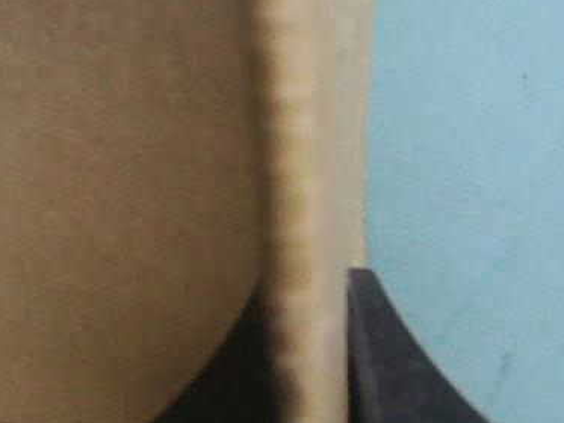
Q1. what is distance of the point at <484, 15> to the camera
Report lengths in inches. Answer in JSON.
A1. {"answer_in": 15.3}

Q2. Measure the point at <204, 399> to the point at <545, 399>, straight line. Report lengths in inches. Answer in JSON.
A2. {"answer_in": 12.3}

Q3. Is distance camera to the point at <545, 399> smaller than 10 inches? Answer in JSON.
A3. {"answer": false}

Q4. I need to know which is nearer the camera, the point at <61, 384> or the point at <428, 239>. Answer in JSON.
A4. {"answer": "point at <61, 384>"}

